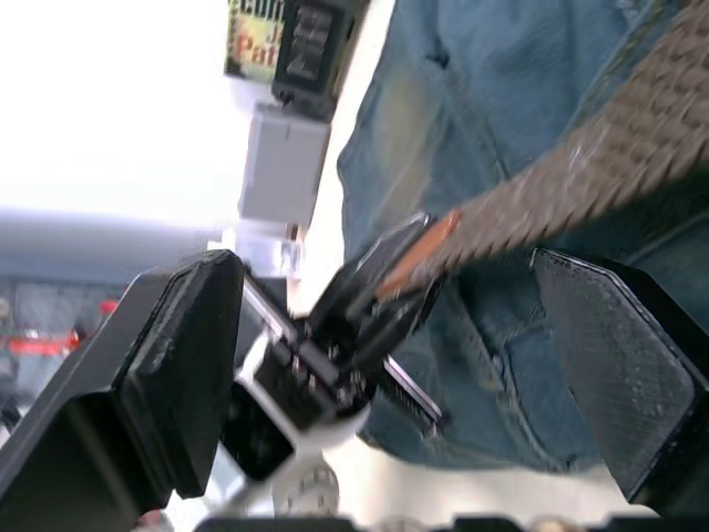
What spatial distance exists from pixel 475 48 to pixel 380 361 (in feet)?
0.55

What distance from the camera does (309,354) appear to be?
0.17m

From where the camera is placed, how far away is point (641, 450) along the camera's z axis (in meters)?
0.06

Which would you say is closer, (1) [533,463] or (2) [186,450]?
(2) [186,450]

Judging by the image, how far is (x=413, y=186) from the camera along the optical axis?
0.31 metres

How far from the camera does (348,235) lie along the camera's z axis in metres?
0.48

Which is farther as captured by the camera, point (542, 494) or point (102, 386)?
point (542, 494)

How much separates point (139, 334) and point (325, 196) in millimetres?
594

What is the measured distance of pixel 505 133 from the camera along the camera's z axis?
19.6 centimetres

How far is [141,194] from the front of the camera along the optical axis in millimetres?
855

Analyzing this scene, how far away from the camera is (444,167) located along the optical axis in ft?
0.86

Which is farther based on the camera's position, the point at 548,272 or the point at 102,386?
the point at 548,272

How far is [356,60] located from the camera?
526 mm

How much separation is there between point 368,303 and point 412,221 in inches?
1.44

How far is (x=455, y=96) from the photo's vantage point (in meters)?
0.24

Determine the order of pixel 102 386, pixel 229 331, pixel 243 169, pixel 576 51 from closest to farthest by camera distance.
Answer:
pixel 102 386 < pixel 229 331 < pixel 576 51 < pixel 243 169

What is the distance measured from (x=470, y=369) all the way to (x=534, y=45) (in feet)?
0.48

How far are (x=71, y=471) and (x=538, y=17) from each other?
0.21 meters

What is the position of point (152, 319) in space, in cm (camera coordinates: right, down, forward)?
(-3.0, 0.9, 6.4)

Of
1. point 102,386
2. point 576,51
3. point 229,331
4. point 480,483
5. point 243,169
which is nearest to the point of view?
point 102,386

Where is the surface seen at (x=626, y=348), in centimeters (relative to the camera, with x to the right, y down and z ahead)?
(4.2, 1.4, 6.7)

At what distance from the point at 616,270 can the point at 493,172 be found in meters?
0.14

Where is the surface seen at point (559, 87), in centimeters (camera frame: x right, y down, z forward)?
(8.0, -6.8, 16.9)
